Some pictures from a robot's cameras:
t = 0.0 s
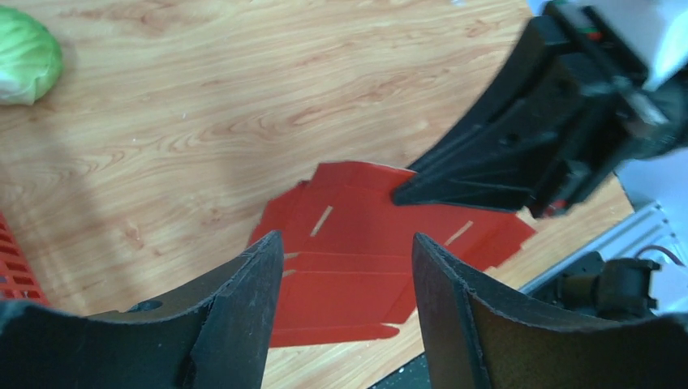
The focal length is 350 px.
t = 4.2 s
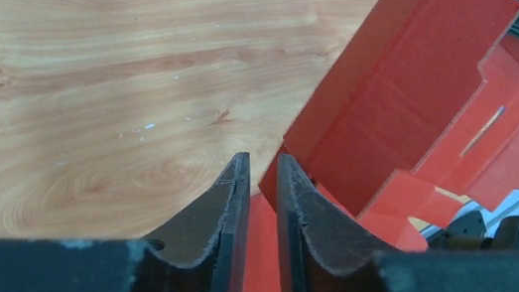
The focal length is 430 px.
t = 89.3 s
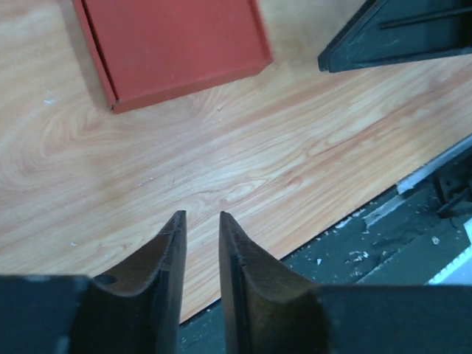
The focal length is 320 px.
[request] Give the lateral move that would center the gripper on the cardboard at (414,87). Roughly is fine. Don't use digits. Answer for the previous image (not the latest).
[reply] right two inches
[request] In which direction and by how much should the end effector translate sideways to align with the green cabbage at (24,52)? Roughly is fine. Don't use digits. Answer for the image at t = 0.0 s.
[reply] left thirteen inches
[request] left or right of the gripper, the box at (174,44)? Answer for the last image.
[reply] left
